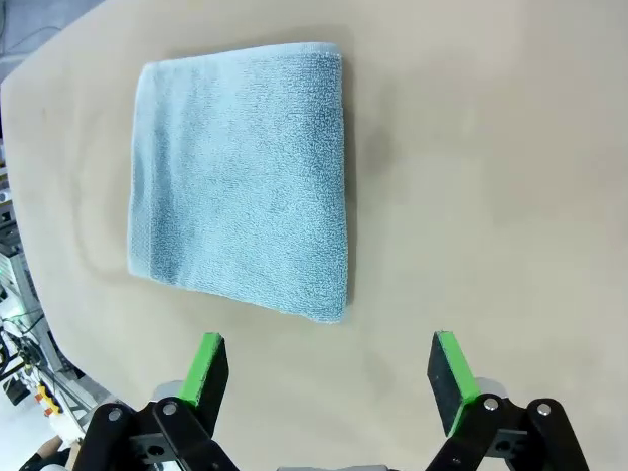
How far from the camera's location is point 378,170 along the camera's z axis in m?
0.216

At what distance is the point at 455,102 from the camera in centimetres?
18.2

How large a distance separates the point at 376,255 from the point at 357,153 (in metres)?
0.066

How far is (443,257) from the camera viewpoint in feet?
0.702

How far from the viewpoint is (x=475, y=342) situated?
22.1cm

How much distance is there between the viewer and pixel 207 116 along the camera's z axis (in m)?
0.257

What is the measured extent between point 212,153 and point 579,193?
24.8 cm

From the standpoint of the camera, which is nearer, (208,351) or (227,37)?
(208,351)

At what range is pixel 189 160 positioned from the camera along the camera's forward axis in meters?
0.279

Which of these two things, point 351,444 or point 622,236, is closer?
point 622,236

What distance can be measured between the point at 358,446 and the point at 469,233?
0.763 ft

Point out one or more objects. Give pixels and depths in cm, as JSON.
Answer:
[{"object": "towel", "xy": [241, 172], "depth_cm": 25.9}]

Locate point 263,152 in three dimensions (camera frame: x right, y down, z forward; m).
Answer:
(-0.035, -0.057, 0.244)

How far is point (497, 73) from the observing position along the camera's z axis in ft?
0.544

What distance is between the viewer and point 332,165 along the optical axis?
21.8 centimetres

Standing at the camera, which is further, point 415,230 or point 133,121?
point 133,121

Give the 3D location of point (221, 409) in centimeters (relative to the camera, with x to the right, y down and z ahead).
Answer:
(-11.0, 20.5, 39.1)
